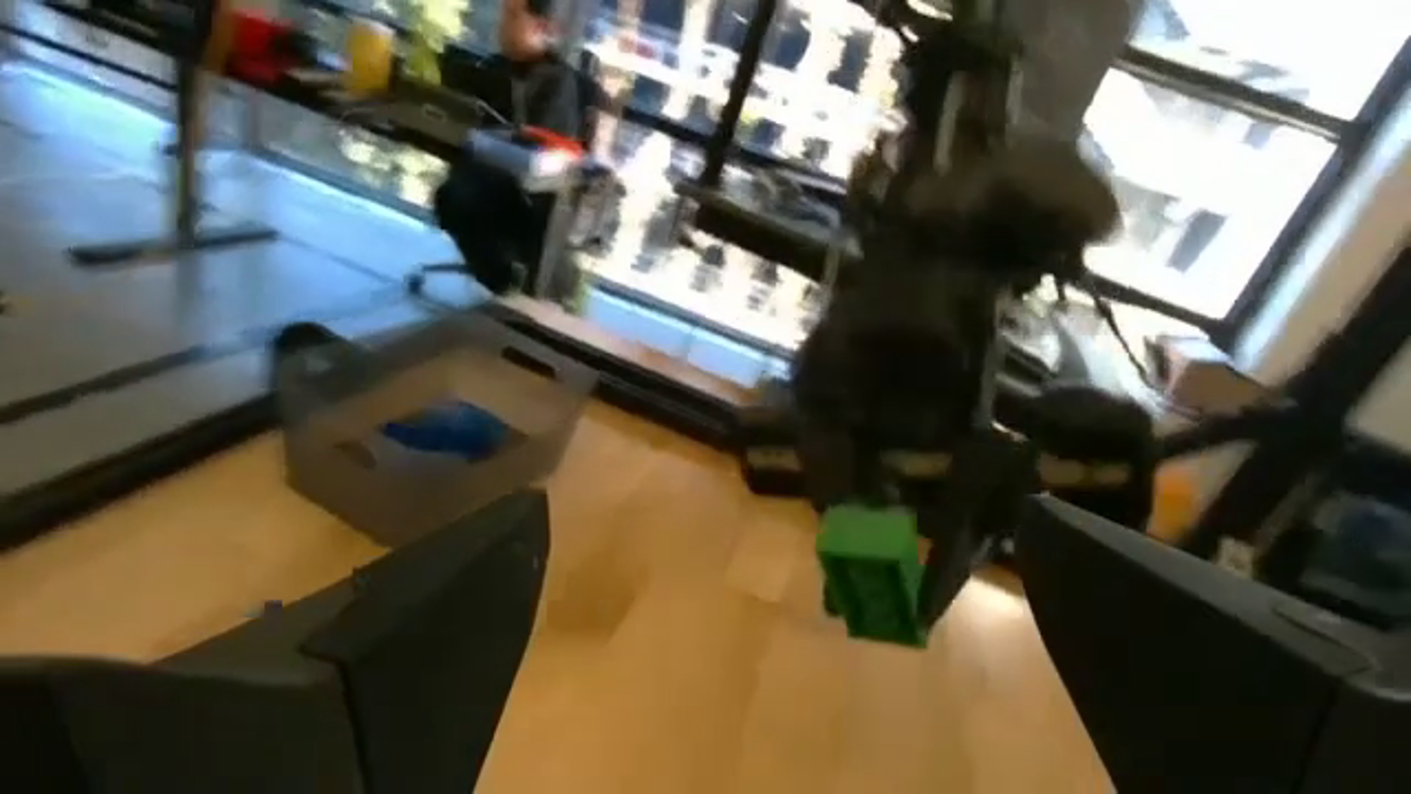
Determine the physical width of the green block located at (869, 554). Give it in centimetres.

3.8 centimetres

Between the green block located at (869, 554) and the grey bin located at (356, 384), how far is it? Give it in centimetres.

43.5 centimetres

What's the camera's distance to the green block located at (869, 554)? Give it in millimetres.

277 millimetres

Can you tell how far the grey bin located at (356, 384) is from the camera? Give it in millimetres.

545 millimetres

